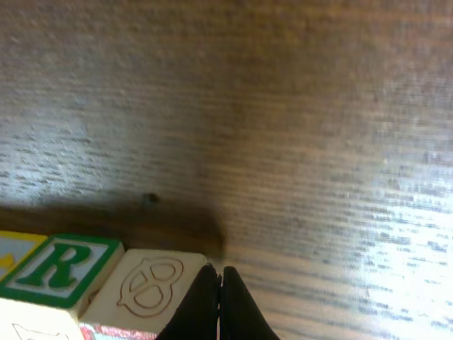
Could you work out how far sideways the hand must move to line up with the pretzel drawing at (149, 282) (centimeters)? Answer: 2.0 to the left
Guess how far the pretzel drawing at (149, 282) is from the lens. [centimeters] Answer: 9.1
